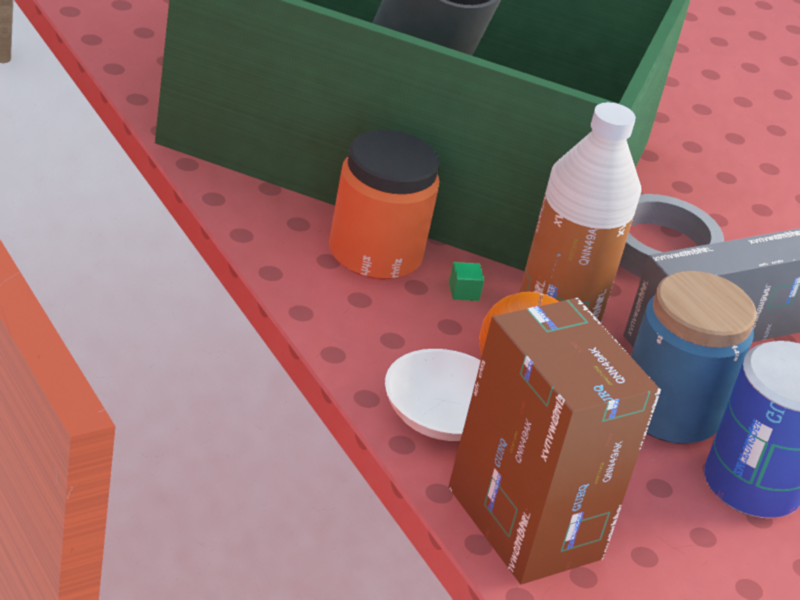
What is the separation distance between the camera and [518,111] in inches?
54.63

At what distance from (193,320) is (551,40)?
3.071 ft

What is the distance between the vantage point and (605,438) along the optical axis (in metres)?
1.13

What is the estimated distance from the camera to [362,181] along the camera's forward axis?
1.38 meters

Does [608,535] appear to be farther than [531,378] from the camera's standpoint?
Yes

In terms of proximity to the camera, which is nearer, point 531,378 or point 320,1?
point 531,378

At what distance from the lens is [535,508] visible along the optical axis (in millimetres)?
1151

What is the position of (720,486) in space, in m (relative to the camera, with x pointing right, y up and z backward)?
(0.228, -0.133, -1.277)

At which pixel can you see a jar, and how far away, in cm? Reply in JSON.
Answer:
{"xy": [384, 204], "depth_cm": 137.4}

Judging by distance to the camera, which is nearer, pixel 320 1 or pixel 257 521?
pixel 320 1

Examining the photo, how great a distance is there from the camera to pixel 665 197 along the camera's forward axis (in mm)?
1546

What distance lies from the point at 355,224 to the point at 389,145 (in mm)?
67

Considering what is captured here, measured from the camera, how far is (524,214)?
1.44 metres

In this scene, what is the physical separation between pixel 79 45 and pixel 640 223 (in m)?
0.53

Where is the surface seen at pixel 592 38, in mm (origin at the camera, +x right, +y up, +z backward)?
(173, 235, -1613)

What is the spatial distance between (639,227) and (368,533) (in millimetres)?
746

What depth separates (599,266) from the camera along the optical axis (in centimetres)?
134.9

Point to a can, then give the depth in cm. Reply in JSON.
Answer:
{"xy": [760, 435], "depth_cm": 123.3}

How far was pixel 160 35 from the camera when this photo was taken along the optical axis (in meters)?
1.67
